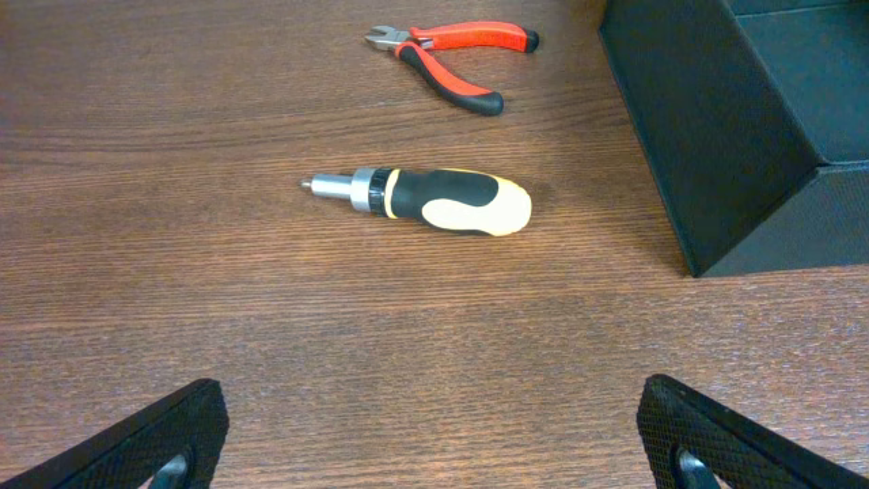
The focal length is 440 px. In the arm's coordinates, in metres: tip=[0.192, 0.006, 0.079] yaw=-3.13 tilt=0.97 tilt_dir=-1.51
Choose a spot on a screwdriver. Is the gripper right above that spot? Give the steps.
Screwdriver: pixel (463, 201)
Spot straight below the gripper: (448, 443)
Gap right in the image ≈ 0.009 m
Gap up in the image ≈ 0.097 m
Image right, in the arm's axes = (cos(yaw), sin(yaw)) = (cos(-3.13), sin(-3.13)) = (-1.000, -0.012)
Image up, in the arm's axes = (-sin(yaw), cos(yaw)) = (0.012, -1.000)
Move = gap right * image right + gap up * image up = 0.009 * (-1.000, -0.012) + 0.097 * (0.012, -1.000) = (-0.008, -0.097) m
Target = tip + move = (0.192, 0.006) + (-0.008, -0.097) = (0.184, -0.091) m
Distance to move = sqrt((-0.008)^2 + (-0.097)^2) = 0.097 m
Lined up (within 0.02 m)? 0.097 >= 0.02, so no
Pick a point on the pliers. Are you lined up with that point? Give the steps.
Pliers: pixel (466, 34)
Spot straight below the gripper: (448, 443)
Gap right in the image ≈ 0.014 m
Gap up in the image ≈ 0.238 m
Image right, in the arm's axes = (cos(yaw), sin(yaw)) = (cos(-3.13), sin(-3.13)) = (-1.000, -0.012)
Image up, in the arm's axes = (-sin(yaw), cos(yaw)) = (0.012, -1.000)
Move = gap right * image right + gap up * image up = 0.014 * (-1.000, -0.012) + 0.238 * (0.012, -1.000) = (-0.011, -0.238) m
Target = tip + move = (0.192, 0.006) + (-0.011, -0.238) = (0.181, -0.232) m
Distance to move = sqrt((-0.011)^2 + (-0.238)^2) = 0.238 m
Lined up (within 0.02 m)? 0.238 >= 0.02, so no
